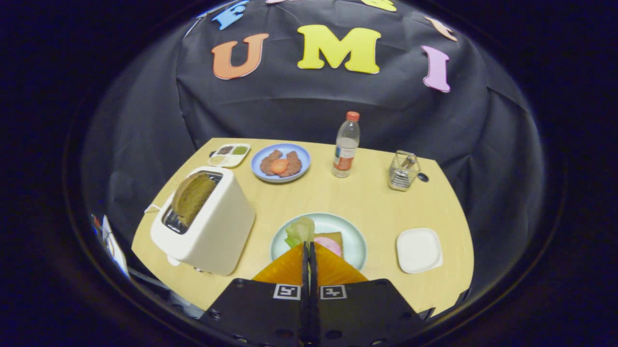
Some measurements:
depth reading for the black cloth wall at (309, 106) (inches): 26.1
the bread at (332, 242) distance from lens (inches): 12.0
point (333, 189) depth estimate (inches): 18.1
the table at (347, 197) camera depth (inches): 17.2
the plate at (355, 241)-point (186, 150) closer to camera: plate at (355, 241)
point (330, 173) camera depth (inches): 20.2
